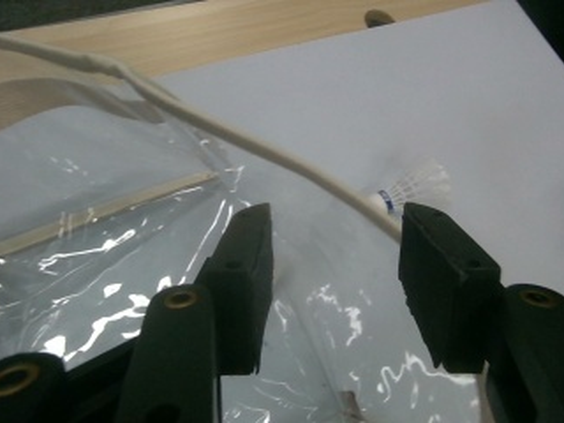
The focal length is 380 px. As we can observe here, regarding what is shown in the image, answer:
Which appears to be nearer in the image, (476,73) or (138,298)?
(138,298)

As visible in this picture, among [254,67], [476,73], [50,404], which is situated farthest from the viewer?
[476,73]

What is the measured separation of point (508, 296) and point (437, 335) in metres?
0.02

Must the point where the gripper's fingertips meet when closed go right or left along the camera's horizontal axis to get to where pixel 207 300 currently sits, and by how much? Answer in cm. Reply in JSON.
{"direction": "left", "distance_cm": 2.8}

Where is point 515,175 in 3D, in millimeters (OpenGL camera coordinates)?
(286, 44, -452)

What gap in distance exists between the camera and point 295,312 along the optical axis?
334mm

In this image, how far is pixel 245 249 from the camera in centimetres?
8.1

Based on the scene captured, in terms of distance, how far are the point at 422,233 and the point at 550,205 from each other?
0.47m

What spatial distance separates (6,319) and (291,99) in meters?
0.32

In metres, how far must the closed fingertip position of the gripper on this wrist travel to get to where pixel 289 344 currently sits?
0.23

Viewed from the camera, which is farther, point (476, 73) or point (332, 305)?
point (476, 73)

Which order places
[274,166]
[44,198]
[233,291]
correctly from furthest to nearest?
[274,166]
[44,198]
[233,291]

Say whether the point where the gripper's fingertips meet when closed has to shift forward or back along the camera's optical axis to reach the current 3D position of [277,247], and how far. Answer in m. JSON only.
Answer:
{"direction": "forward", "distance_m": 0.238}

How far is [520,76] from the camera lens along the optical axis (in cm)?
51.5

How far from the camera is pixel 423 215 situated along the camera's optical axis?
9.1 cm

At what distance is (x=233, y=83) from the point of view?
398 millimetres

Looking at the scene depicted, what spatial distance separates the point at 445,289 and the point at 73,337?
29.8 cm

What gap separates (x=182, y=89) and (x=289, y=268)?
0.675 ft

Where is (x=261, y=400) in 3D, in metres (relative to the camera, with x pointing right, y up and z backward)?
(-0.016, -0.151, -0.305)

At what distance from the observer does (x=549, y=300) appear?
0.07 metres

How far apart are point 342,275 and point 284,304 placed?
0.205 ft

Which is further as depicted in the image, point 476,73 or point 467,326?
point 476,73

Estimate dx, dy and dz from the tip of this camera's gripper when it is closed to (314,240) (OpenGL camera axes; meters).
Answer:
(0.016, -0.020, -0.249)

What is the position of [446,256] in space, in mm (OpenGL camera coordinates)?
(33, -9, -74)

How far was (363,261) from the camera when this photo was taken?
36.6 centimetres

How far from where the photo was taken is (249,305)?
0.07 meters

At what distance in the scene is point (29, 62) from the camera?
198 mm
